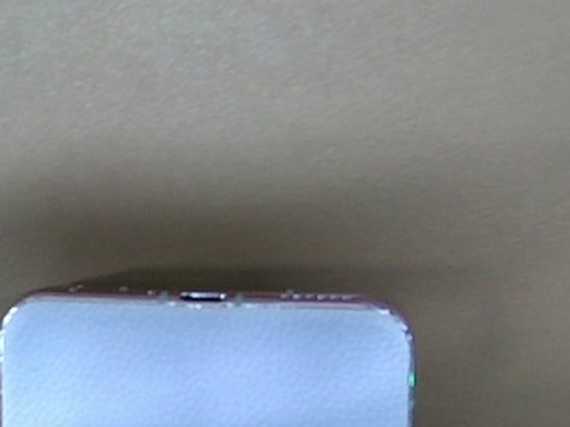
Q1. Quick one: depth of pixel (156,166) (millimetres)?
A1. Around 146 mm.

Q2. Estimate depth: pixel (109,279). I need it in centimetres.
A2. Pixel (109,279) sits about 14.8 cm away.

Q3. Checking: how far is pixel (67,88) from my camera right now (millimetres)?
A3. Maybe 142 mm.

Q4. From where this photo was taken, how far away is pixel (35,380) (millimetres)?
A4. About 126 mm from the camera.

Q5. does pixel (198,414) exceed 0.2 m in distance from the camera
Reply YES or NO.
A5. NO

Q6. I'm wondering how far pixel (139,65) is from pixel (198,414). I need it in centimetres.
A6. About 6.7 cm.

